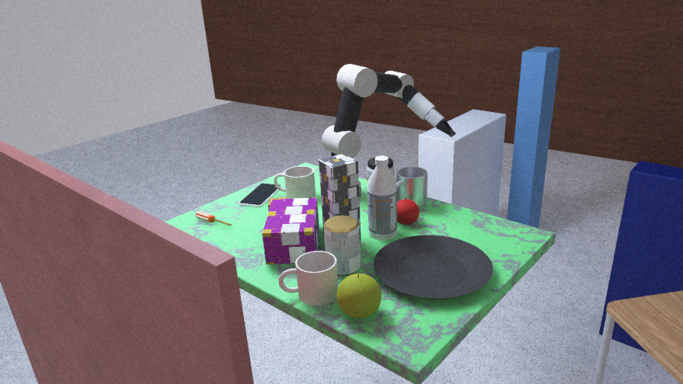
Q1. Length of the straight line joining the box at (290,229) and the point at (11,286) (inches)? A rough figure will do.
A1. 23

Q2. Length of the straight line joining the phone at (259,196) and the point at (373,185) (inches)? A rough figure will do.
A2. 17

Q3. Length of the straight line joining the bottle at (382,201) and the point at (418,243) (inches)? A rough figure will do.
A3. 5

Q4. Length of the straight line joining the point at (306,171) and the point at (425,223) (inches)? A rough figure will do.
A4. 15

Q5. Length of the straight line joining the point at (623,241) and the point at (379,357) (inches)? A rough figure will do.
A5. 62

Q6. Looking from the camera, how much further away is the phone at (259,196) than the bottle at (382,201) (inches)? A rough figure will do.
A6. 11

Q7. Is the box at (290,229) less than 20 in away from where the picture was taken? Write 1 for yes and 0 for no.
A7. 0

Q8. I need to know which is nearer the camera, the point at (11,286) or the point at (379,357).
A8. point at (379,357)

